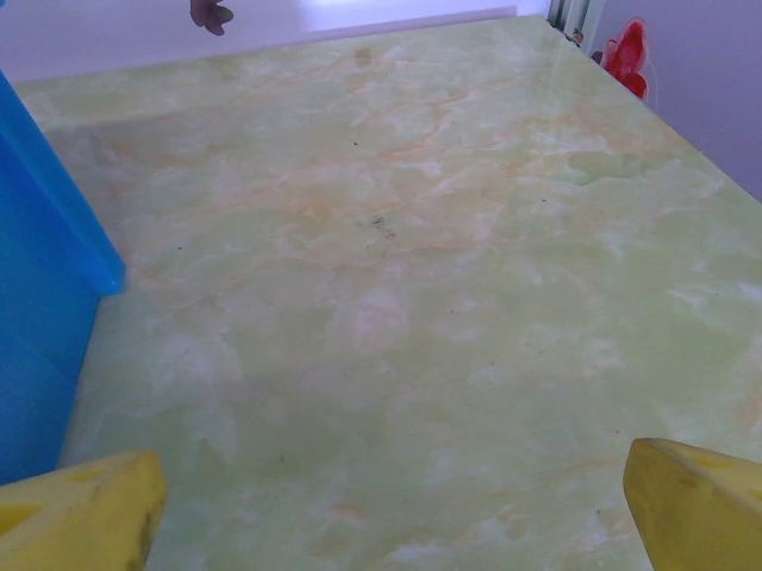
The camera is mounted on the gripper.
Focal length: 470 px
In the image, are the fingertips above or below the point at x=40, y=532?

above

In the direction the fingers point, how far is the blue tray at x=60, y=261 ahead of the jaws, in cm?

approximately 9.2 cm

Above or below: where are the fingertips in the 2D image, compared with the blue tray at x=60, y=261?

below

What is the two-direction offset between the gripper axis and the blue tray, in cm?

12.4 cm left and 0.8 cm up

